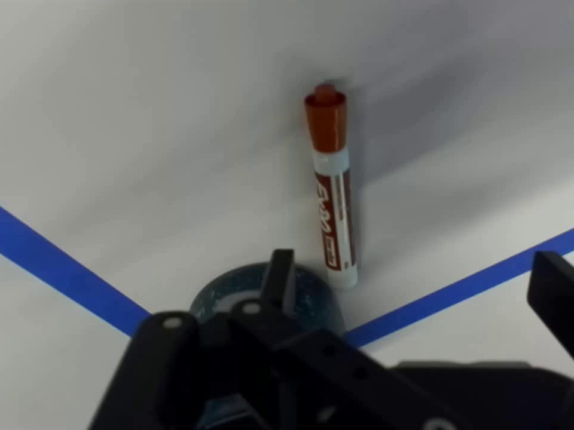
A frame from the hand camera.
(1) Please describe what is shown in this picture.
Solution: A white dry-erase marker with a reddish-brown cap lies on a white surface with blue stripes, beside a dark teal rounded object partly hidden by a black gripper.
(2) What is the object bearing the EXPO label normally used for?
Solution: It is normally used for writing on whiteboards.
(3) distance from camera to the teal-green cup at pixel (314, 299)?
Solution: 10 inches.
(4) Compare point (72, 333) with point (247, 101): which one is closer to the camera?
Solution: Point (247, 101).
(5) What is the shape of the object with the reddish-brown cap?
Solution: Long and cylindrical
(6) Find the distance between the marker at pixel (333, 197) and the camera.
Solution: 9 inches.
